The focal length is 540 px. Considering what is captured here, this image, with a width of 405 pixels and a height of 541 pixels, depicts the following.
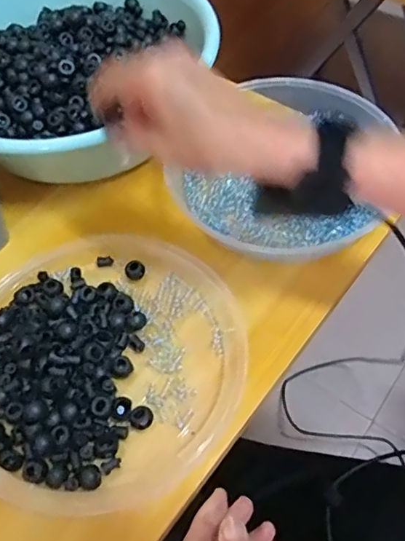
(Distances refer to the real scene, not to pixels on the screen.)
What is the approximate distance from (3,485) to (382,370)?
70.6 cm

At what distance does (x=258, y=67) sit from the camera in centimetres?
114.4

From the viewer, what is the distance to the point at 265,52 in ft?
3.70

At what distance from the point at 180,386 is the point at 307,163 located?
202 mm

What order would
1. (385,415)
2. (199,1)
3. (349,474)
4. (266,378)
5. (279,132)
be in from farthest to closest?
(385,415)
(199,1)
(349,474)
(266,378)
(279,132)

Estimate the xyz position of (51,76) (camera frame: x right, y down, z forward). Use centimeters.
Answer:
(-14.2, -18.3, 51.9)

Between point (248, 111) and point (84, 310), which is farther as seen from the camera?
point (84, 310)

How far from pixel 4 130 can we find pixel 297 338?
33.6 centimetres

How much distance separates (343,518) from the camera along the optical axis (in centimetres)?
49.0

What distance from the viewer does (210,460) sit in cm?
42.7

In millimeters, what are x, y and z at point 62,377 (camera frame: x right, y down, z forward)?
(-106, 81, 407)

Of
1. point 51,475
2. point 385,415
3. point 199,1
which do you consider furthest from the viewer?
point 385,415

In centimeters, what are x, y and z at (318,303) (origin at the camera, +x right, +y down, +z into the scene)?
(10.2, 3.0, 46.5)

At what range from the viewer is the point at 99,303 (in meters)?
0.46

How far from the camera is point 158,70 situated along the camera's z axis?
1.084 ft

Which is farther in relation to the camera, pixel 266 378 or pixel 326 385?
pixel 326 385

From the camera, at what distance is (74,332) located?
1.407ft

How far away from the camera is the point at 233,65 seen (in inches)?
44.94

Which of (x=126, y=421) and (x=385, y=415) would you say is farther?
(x=385, y=415)

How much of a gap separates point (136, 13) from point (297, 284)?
37.7 cm

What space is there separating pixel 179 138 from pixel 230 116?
35 mm

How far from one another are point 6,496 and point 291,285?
280 mm

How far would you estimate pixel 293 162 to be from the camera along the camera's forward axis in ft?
1.05
